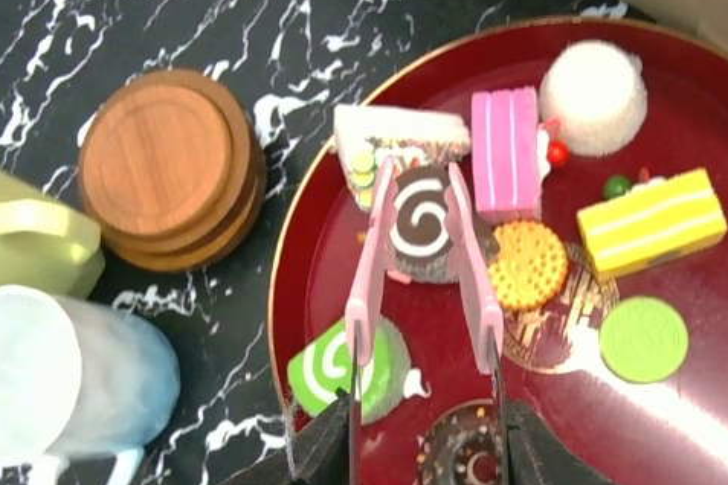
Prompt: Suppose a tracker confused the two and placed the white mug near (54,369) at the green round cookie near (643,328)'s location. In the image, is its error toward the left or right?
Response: right

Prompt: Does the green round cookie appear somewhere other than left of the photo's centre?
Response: yes

